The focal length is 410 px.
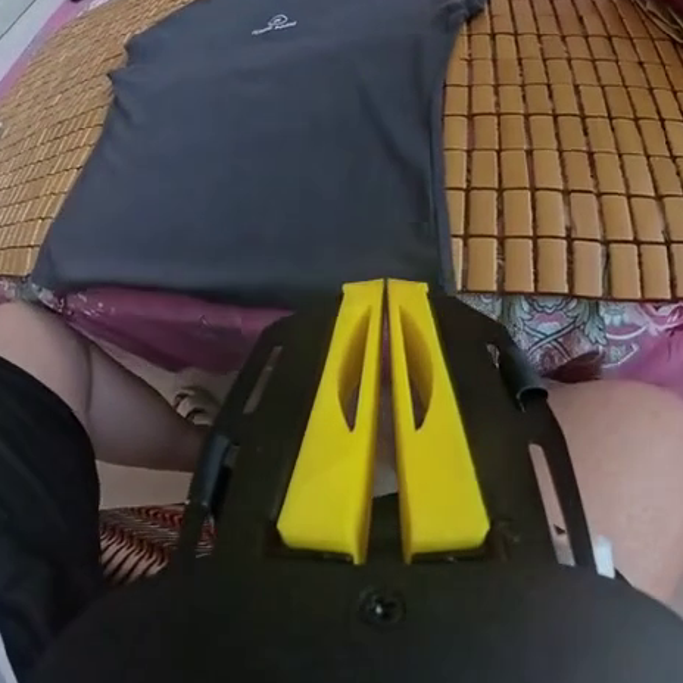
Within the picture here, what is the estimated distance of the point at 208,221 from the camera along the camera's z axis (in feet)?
1.556

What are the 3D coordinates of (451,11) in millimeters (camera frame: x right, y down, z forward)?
(150, -469, 452)

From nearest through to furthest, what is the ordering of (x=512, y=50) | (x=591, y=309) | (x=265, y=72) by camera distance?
(x=591, y=309)
(x=512, y=50)
(x=265, y=72)

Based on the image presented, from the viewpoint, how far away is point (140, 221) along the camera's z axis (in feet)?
1.701

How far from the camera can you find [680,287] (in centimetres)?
28.5

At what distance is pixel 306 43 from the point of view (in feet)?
1.757

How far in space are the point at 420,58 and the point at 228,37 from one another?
0.414 m

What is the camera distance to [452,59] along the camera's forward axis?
432 millimetres

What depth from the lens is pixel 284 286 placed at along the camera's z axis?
418 mm

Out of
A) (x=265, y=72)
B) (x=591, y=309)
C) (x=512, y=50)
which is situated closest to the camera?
(x=591, y=309)

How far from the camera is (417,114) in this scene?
419 mm

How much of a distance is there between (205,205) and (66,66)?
0.999 metres

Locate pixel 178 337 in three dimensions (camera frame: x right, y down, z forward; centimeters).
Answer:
(-23.5, -0.1, 57.5)

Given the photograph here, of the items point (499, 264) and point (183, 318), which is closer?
point (499, 264)

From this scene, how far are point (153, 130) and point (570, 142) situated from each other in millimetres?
612

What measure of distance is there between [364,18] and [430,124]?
293 millimetres

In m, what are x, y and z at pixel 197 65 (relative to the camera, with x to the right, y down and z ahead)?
(-0.272, -0.482, 0.612)

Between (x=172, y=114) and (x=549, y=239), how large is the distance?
1.959 ft

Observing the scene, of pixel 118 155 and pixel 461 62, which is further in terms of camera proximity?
pixel 118 155

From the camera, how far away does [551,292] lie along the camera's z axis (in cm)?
32.9

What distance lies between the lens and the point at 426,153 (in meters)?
0.398

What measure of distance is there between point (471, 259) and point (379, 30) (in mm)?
411

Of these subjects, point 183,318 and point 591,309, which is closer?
point 591,309
